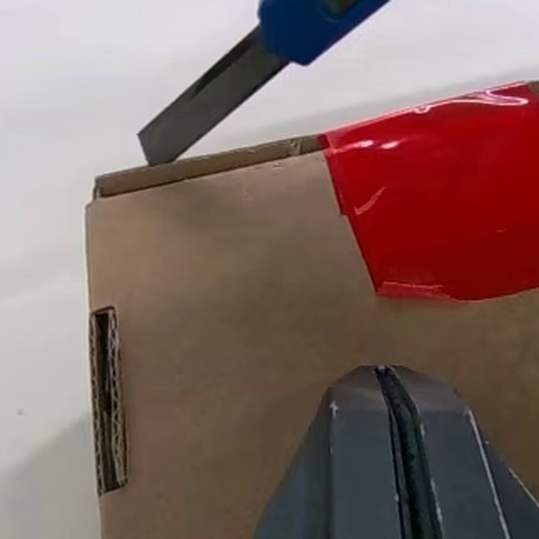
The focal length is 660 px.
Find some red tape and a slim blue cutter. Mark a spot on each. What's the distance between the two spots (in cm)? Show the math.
Red tape: pixel (464, 192), depth ~ 12.0 cm
Slim blue cutter: pixel (304, 22), depth ~ 11.8 cm
Gap in the image plane ~ 4.2 cm
Depth gap = 12.0 - 11.8 = 0.2 cm
Distance = sqrt(gap in the image plane**2 + depth gap**2) = sqrt(4.2**2 + 0.2**2) = 4.2 cm
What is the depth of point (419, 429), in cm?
7.1
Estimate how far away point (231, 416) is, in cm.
10.7
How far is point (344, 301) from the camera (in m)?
0.116
